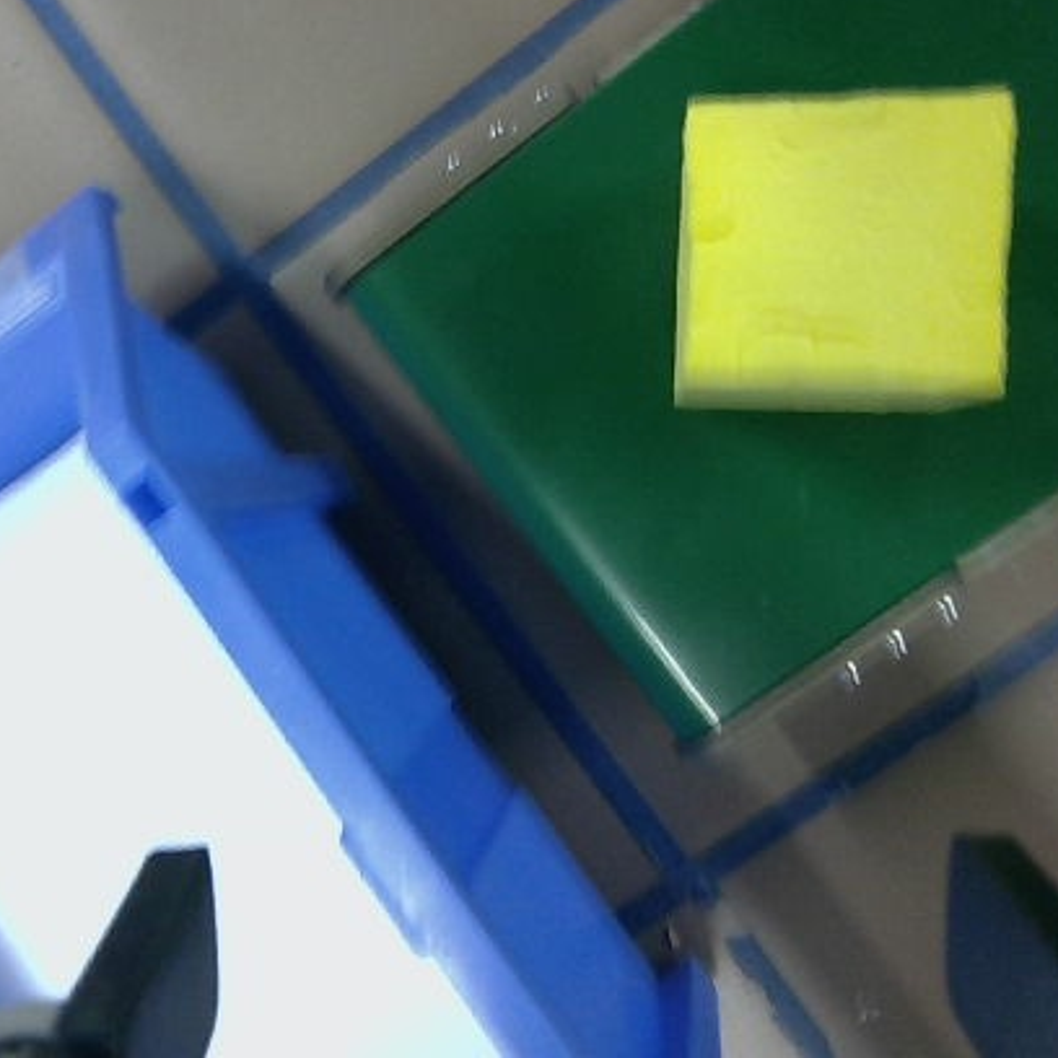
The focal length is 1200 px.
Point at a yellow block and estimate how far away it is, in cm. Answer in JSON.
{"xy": [844, 221], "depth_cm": 24.3}
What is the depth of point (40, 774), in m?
0.368
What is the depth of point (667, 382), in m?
0.298
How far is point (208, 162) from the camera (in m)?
0.390
